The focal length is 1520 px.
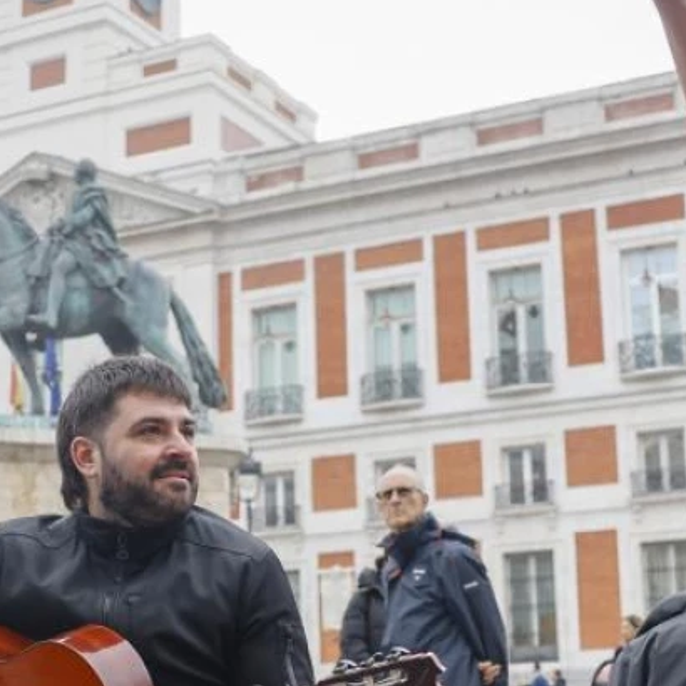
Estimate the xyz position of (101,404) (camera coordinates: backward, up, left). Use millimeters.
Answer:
(-2847, -115, 454)

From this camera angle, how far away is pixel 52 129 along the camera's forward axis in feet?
112

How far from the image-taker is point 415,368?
2852cm

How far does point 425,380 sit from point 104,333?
13.9 meters

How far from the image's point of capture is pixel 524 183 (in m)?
28.1

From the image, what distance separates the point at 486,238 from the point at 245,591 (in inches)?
1021

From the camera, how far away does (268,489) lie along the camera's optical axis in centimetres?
2898

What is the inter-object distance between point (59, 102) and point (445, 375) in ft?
39.0

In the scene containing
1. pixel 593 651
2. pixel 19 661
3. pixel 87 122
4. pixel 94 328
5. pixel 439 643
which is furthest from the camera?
pixel 87 122

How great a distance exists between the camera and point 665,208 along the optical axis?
88.6 ft

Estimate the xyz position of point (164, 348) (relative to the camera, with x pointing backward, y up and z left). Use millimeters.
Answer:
(-14617, -57, 1718)

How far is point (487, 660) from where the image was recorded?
5.91 m

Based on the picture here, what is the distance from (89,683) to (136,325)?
12.6 meters

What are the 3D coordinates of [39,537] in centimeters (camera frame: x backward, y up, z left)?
(-285, -37, 57)

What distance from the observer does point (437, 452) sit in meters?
28.0

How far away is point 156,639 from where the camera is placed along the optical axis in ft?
8.68

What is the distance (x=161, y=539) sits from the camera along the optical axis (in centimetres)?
278

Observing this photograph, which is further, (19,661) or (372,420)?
(372,420)

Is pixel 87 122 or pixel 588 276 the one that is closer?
pixel 588 276

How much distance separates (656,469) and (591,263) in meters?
3.92

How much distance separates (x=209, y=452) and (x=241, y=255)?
16.3 meters

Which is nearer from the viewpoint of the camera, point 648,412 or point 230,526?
point 230,526

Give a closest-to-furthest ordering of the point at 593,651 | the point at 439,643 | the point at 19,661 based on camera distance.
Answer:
the point at 19,661 → the point at 439,643 → the point at 593,651
